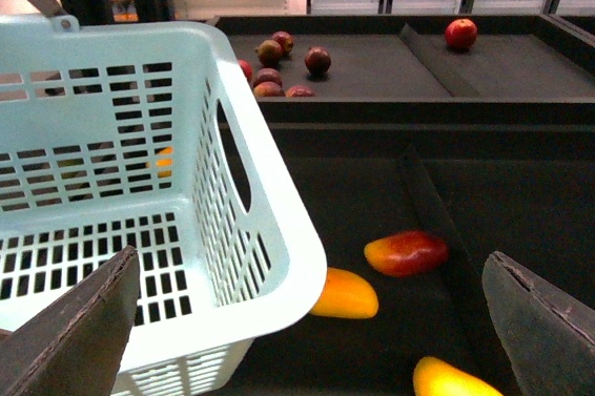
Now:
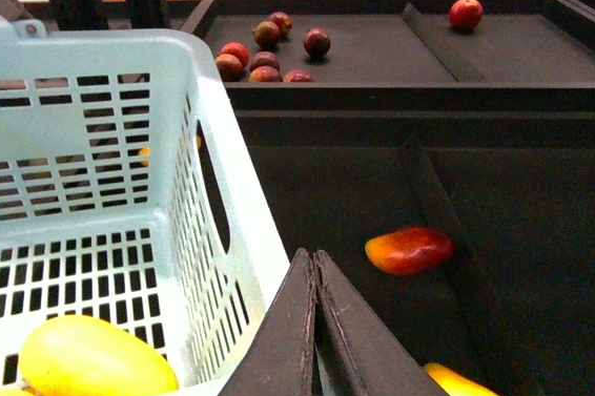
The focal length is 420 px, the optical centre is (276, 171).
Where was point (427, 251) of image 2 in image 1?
[423, 254]
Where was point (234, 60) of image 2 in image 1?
hidden
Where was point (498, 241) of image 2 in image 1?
[492, 245]
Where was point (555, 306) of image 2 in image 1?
hidden
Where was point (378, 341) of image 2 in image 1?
on the gripper
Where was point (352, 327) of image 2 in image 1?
on the gripper
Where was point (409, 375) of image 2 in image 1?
on the gripper
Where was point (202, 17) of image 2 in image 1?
hidden
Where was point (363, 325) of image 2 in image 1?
on the gripper
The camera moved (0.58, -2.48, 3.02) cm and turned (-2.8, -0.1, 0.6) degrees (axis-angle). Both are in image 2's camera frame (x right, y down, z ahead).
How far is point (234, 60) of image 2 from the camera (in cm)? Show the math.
In image 1: hidden, so can't triangulate
Depth by eye ~ 106.1 cm
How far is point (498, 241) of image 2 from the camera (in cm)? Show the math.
In image 1: (492, 245)
Lens distortion: small
Corrected for the turn = (492, 245) rotated by (2.8, 0.1, -0.6) degrees = (492, 222)
Disparity in y = 222 - 241 = -19 px
Pixels from centre = 222 - 171 = 51 px
Depth = (focal length * move down - pixels from centre * move ahead) / disparity = (420 * (-2.48) - 51 * 3.02) / (-19) = (-1041.6 - 154.02) / (-19) = -1195.62 / (-19) = 62.9 cm
